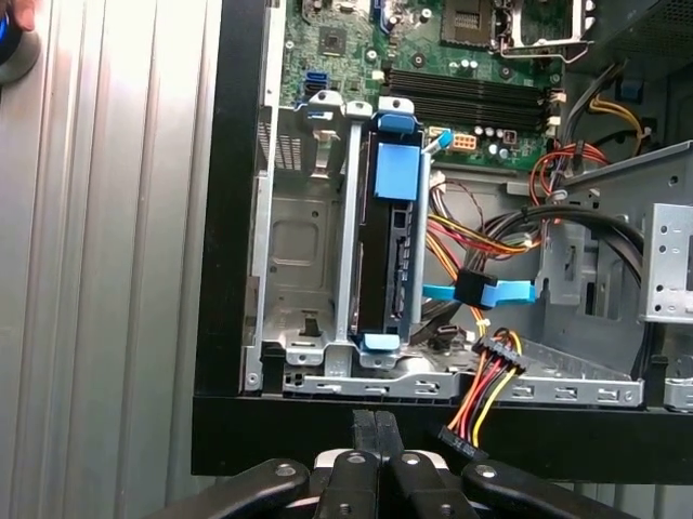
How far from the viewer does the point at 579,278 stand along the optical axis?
1.052 feet

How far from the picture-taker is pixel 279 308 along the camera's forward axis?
354 mm

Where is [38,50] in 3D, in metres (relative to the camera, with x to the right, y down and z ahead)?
(-0.246, -0.172, 0.338)

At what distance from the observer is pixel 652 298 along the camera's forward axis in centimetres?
21.5

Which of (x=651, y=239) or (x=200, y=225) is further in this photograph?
(x=200, y=225)

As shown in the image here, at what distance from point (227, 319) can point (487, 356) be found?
120 millimetres

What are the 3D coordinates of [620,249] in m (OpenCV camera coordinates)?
(0.169, -0.010, 0.261)

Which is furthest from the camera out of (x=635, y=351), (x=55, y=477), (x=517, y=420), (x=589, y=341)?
(x=55, y=477)

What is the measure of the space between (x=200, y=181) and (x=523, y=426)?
0.967 ft

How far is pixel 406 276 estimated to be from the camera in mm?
216

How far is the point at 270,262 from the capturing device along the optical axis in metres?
0.35

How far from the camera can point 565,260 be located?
1.055ft

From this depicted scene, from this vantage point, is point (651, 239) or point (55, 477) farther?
point (55, 477)

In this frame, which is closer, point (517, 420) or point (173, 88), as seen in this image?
point (517, 420)

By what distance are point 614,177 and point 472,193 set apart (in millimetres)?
108

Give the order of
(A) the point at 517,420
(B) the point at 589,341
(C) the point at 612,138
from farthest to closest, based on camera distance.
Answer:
(C) the point at 612,138, (B) the point at 589,341, (A) the point at 517,420

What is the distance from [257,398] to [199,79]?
28.3 centimetres

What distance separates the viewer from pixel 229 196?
0.600 feet

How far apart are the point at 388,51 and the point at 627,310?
262 mm

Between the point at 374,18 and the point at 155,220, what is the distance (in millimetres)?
243

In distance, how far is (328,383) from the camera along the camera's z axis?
0.19 m

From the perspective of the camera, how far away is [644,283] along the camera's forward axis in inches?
8.55

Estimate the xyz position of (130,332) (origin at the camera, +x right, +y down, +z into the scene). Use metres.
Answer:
(-0.178, 0.055, 0.351)
